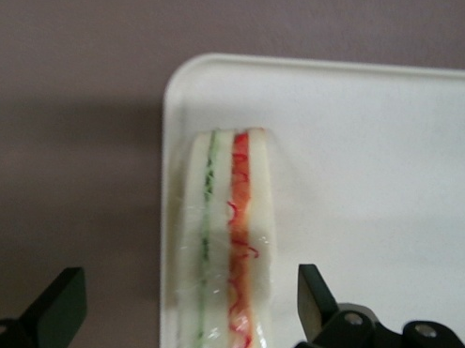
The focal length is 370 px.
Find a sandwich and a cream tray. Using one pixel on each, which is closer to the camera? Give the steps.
Sandwich: at (225, 248), depth ≈ 20.7 cm
Cream tray: at (409, 201), depth ≈ 26.5 cm
Depths: 20.7 < 26.5
Answer: sandwich
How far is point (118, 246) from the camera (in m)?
0.276
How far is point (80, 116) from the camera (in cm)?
25.8
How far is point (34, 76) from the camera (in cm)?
25.2
